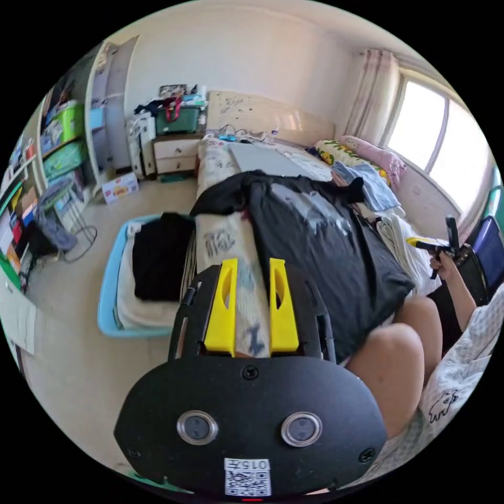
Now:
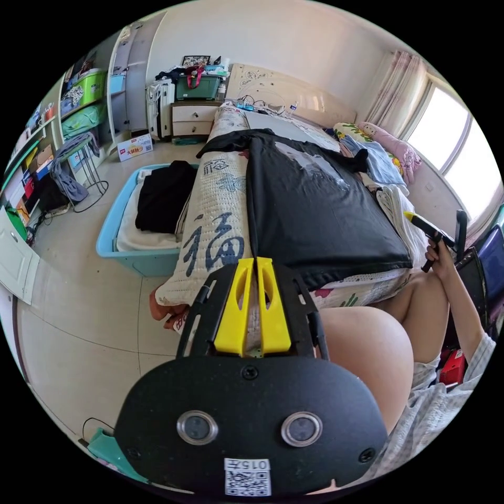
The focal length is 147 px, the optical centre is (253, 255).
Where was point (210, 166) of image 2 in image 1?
[213, 243]
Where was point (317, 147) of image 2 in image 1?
[310, 181]
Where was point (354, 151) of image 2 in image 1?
[348, 179]
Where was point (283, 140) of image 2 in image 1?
[277, 179]
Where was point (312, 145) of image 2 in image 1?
[304, 179]
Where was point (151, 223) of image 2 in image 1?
[152, 293]
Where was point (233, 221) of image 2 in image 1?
[262, 334]
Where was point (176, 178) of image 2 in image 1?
[170, 237]
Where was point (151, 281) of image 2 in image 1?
[159, 342]
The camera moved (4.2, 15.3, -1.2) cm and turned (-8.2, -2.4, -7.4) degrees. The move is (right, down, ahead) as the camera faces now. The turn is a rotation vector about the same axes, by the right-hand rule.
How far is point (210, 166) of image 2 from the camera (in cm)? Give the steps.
Same point in image 1: (213, 243)
Lens distortion: too large to triangulate
Depth by eye ≈ 35.6 cm
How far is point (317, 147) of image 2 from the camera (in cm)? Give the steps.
Same point in image 1: (310, 181)
Lens distortion: too large to triangulate
Depth by eye ≈ 63.1 cm
